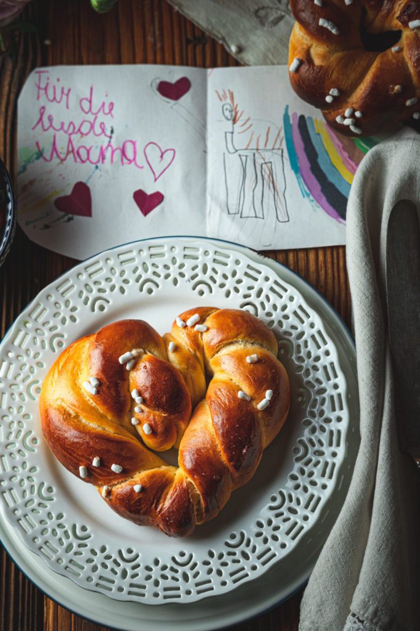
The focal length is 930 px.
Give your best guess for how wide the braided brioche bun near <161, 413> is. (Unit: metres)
approx. 0.145 metres
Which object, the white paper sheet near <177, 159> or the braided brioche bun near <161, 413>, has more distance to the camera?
the white paper sheet
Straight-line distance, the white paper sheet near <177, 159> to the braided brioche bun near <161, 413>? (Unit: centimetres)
approx. 19.6 centimetres
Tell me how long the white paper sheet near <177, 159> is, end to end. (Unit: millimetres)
approx. 231 millimetres
